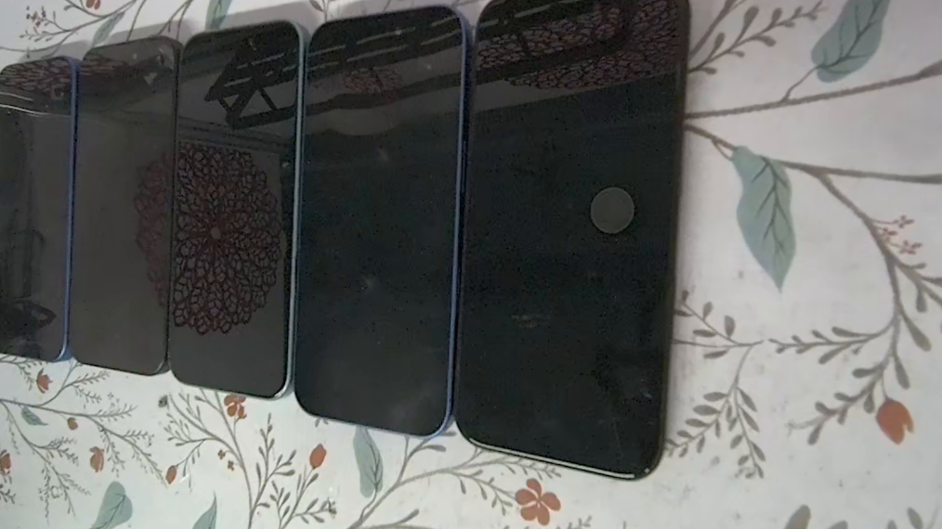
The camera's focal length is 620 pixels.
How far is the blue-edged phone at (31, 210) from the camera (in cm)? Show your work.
True span ≈ 14.7 cm
Opposite edges: (25, 356), (38, 60)
Apparent span = √((38 − 25)² + (356 − 60)²) = 296 px
Depth = focal length × true span ÷ apparent span = 620 × 14.7 ÷ 296 = 30.8 cm
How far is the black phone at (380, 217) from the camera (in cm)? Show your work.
True span ≈ 14.7 cm
Opposite edges: (374, 426), (387, 13)
Apparent span = √((387 − 374)² + (426 − 13)²) = 413 px
Depth = focal length × true span ÷ apparent span = 620 × 14.7 ÷ 413 = 22.1 cm
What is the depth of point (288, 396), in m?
0.26
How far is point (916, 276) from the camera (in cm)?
16.9
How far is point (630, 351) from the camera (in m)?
0.20
